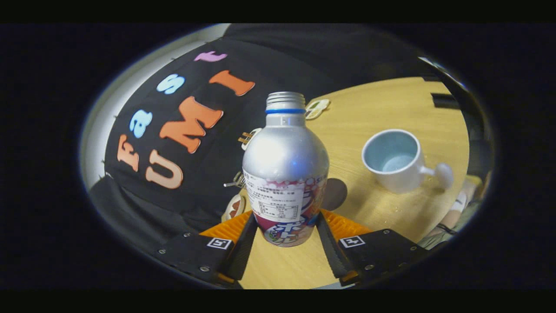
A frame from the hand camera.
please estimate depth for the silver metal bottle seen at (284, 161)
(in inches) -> 3.2 inches
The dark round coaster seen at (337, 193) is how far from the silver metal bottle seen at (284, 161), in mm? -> 200 millimeters
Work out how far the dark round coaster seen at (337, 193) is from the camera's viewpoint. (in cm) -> 24.1 centimeters
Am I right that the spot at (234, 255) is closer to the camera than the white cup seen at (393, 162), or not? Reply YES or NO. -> YES
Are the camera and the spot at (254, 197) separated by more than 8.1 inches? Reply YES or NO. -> NO
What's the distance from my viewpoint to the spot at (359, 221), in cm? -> 17.6 centimeters
